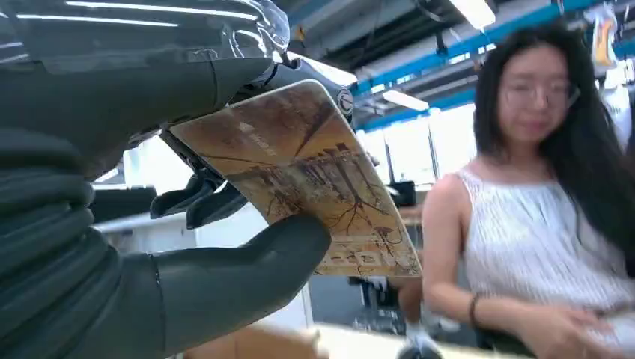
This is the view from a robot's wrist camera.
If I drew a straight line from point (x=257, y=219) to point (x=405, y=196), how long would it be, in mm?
~2280 millimeters.
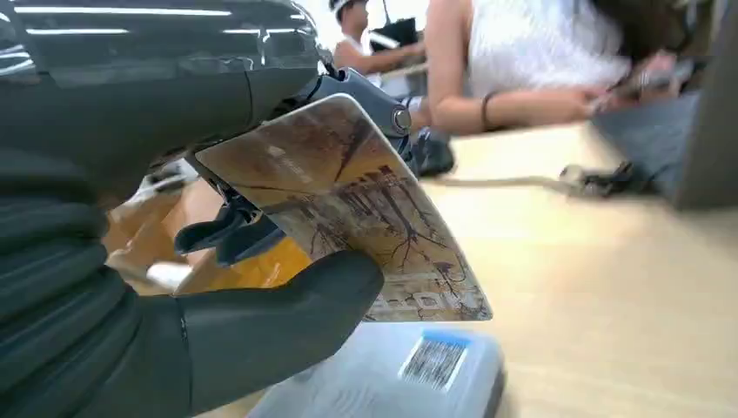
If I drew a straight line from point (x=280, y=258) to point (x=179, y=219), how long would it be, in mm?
~186 millimeters.
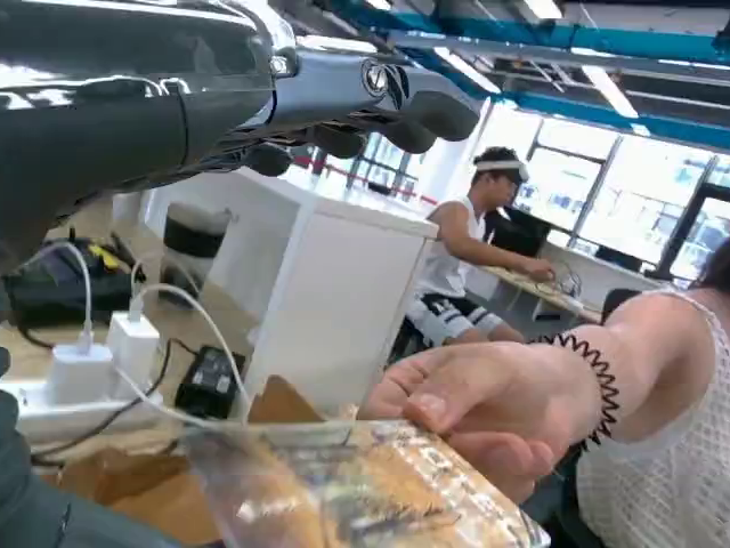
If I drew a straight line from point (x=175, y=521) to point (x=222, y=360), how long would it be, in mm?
~256 millimeters.
